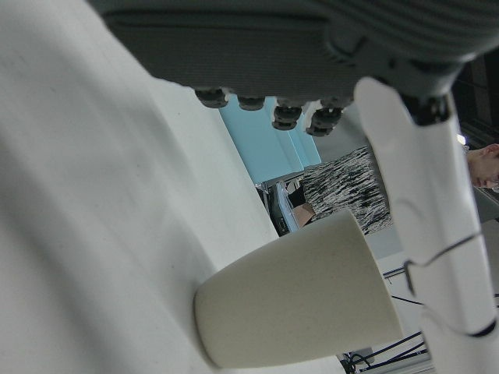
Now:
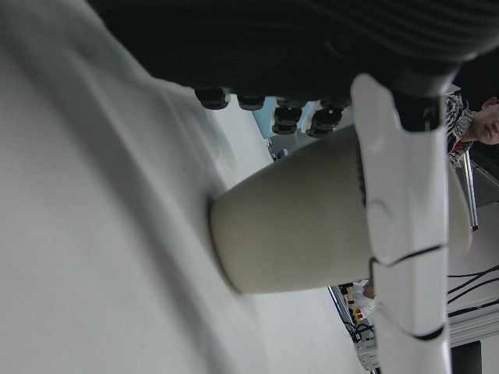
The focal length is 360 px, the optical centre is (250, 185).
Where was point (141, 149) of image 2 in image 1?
[137, 272]
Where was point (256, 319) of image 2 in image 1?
out of view
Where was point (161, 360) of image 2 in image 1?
out of view
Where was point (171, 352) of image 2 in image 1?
out of view
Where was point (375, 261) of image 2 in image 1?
on the gripper
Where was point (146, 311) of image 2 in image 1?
out of view
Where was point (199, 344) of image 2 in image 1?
out of view
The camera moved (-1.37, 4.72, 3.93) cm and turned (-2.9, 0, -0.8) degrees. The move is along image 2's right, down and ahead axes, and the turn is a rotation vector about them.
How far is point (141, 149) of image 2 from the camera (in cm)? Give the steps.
Same point in image 1: (137, 272)
Lens distortion: small
Without the rotation = (137, 272) rotated by (2.9, 0, 0.8) degrees = (137, 251)
Disparity in y = 251 - 149 = 102 px
Pixels from centre = 251 - 185 = 66 px
Depth = (focal length * move down - pixels from centre * move ahead) / disparity = (360 * 4.72 - 66 * 3.93) / 102 = (1699.2 - 259.38) / 102 = 1439.82 / 102 = 14.1 cm
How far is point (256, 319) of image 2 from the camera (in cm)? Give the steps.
Same point in image 1: out of view, so can't triangulate
Estimated depth ~ 20.0 cm
